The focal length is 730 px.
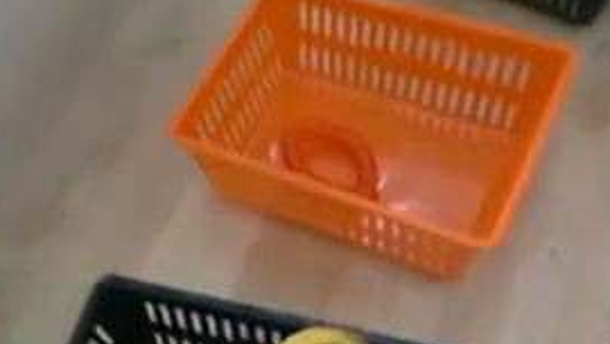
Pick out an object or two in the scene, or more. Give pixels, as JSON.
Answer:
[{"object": "orange ring", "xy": [326, 155]}]

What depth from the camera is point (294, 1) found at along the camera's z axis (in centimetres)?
39.0

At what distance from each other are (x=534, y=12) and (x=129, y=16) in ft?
0.784

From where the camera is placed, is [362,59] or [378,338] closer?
[378,338]

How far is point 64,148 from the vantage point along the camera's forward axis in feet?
1.343

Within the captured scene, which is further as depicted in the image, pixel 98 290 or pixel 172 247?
pixel 172 247

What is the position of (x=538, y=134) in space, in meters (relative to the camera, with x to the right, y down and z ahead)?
(0.094, -0.014, 0.322)

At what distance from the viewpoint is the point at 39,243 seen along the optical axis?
0.372 meters

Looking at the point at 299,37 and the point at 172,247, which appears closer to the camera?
the point at 172,247

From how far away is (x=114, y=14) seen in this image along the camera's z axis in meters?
0.471

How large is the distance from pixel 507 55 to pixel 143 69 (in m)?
0.205

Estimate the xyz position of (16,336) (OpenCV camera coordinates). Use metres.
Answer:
(-0.143, 0.081, 0.341)

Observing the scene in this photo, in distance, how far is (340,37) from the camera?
1.298ft

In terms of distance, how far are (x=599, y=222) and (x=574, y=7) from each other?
0.418 feet

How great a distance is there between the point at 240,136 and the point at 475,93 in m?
0.118

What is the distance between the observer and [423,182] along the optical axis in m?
0.379

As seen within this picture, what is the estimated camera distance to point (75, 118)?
1.382 feet

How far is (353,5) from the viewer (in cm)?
37.9
